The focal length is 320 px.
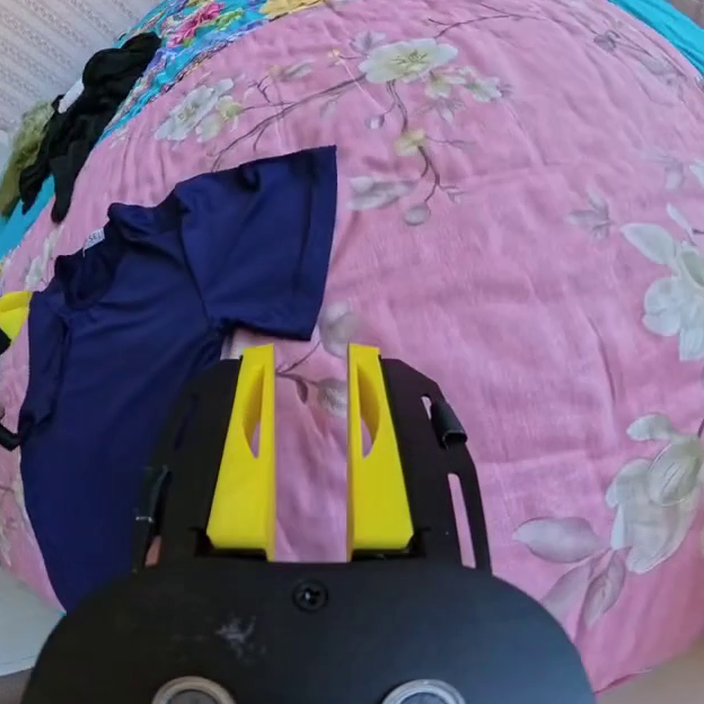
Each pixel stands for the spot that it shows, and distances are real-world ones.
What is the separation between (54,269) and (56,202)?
17.3cm

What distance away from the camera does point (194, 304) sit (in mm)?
248

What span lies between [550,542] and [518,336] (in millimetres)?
123

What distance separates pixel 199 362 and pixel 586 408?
273 mm

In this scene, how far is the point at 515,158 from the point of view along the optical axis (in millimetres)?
195

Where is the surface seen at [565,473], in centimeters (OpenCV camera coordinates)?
(12.6, 6.9, 15.4)

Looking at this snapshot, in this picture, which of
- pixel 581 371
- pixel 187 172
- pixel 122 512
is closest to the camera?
pixel 581 371

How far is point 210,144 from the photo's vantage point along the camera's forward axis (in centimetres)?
27.9

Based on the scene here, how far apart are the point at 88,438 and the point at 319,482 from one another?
0.928 ft

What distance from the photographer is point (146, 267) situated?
27.9cm

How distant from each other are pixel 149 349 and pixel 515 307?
0.985 ft

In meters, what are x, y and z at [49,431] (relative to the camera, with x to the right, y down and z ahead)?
(-0.404, 0.111, 0.291)

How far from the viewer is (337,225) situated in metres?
0.224

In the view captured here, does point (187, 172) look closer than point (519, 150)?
No

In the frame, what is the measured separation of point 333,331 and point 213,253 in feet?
0.443

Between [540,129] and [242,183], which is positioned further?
[242,183]

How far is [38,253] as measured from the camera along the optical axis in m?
0.401

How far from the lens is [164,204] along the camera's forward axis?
279 mm

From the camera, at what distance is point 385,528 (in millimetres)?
62

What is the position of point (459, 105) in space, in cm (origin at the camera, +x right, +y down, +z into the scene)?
(9.7, -20.4, 21.2)

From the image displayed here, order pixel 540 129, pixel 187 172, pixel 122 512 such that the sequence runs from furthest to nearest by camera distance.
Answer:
pixel 187 172, pixel 122 512, pixel 540 129

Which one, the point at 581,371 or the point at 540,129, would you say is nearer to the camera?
the point at 581,371

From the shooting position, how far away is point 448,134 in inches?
8.31
